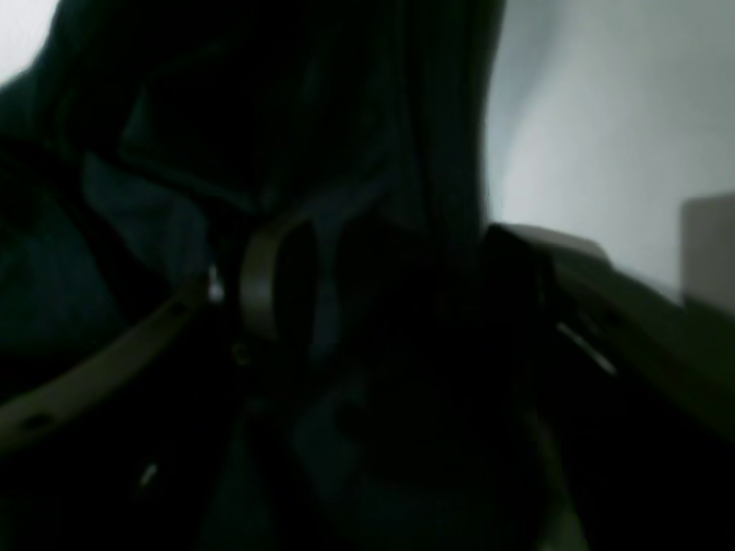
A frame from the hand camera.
The z-distance from the camera to the spot at pixel column 617, row 242 is 0.122m.
The spot at pixel column 619, row 273 appears at a camera distance of 0.122m.
The spot at pixel column 571, row 146 sits 0.125m from the camera.
The spot at pixel column 112, row 317 sits deeper in the scene than the spot at pixel column 575, row 150, by 0.033m.
